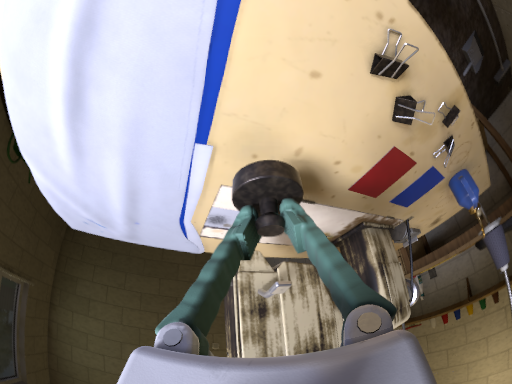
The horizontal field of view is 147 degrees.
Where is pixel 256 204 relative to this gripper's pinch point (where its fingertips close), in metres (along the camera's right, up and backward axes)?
(-0.013, 0.013, -0.001)

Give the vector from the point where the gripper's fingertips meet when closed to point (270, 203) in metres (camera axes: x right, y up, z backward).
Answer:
(-0.001, 0.014, 0.010)

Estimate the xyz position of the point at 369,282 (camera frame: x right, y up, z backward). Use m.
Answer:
(0.236, -0.188, -0.340)

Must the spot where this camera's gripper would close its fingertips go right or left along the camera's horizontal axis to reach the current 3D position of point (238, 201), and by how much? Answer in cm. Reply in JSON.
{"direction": "left", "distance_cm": 2.8}

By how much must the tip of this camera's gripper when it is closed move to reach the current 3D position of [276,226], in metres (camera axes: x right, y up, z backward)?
(0.003, -0.003, 0.024)

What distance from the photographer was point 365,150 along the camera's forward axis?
218 mm

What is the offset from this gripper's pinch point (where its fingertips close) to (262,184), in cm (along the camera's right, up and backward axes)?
(-0.8, 2.9, 1.9)

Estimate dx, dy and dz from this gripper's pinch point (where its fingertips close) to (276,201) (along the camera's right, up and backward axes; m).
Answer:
(0.004, 0.016, 0.005)

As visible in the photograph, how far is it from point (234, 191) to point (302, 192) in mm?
58

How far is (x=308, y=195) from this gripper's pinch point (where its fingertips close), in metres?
0.133

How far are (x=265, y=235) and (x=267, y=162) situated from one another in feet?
0.196

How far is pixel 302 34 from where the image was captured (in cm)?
11.4

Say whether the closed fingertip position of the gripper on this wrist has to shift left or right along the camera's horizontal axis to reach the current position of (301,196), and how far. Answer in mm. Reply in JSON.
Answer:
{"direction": "right", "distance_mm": 27}

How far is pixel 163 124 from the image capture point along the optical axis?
16.9 centimetres

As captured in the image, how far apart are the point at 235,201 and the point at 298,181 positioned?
0.186 ft

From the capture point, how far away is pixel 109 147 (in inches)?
7.02

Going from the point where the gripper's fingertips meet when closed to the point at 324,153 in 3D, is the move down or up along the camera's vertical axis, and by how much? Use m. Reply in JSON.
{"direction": "up", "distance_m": 0.068}

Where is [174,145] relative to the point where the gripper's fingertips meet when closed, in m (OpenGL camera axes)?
(-0.098, 0.072, -0.017)

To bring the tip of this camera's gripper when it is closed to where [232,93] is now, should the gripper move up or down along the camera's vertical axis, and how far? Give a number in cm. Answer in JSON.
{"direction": "up", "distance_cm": 10.7}

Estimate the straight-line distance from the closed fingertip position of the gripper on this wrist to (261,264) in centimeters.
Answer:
12.8
